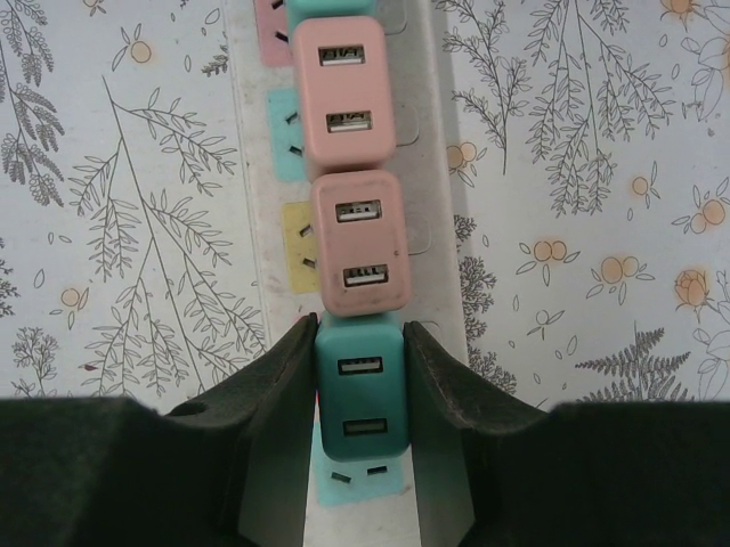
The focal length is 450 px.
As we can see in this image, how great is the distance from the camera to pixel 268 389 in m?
0.087

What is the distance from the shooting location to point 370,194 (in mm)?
122

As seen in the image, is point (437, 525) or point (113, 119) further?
point (113, 119)

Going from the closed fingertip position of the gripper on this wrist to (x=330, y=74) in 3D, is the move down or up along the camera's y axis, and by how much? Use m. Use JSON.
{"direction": "up", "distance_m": 0.073}

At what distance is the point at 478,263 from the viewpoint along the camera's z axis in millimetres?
208

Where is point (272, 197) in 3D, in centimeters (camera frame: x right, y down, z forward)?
(-3.5, -2.7, 16.6)

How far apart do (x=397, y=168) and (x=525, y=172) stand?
73mm

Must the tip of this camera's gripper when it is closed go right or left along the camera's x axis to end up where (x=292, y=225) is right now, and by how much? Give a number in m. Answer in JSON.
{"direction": "left", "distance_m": 0.026}

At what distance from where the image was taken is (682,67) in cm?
21.5

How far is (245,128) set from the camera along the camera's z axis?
0.538 feet

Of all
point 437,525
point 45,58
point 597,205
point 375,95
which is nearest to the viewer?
point 437,525

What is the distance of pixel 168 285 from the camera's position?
0.193m

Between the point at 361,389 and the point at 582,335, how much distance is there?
141 mm

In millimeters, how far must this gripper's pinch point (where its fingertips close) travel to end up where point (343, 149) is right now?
59

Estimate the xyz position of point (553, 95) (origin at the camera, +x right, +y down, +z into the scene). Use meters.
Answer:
(0.087, -0.083, 0.208)

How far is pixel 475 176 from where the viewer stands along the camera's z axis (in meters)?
0.206

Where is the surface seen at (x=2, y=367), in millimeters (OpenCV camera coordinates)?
(-153, 40, 187)

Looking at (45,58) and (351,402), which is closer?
(351,402)

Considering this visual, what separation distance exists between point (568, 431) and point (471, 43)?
0.672 feet

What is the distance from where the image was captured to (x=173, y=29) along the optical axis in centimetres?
18.7

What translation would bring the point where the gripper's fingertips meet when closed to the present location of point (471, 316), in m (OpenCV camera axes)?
(0.050, 0.002, 0.060)

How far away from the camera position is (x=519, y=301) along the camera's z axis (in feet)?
0.694

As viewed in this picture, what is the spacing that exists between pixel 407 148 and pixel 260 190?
5.8 cm

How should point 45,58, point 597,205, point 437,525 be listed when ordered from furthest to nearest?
point 597,205 → point 45,58 → point 437,525

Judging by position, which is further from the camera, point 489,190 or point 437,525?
point 489,190

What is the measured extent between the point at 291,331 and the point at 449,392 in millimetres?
60

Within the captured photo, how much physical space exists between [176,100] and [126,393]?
12.8cm
